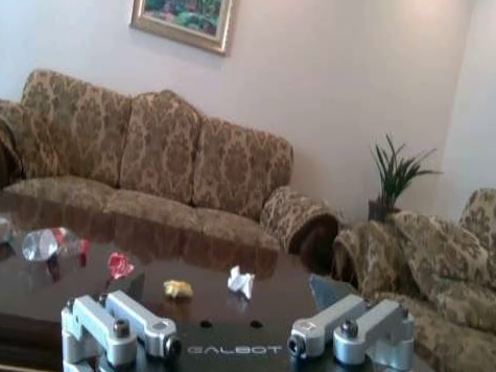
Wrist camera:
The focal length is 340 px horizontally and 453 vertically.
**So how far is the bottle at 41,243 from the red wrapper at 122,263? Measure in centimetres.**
22.2

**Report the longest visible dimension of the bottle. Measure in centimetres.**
19.2

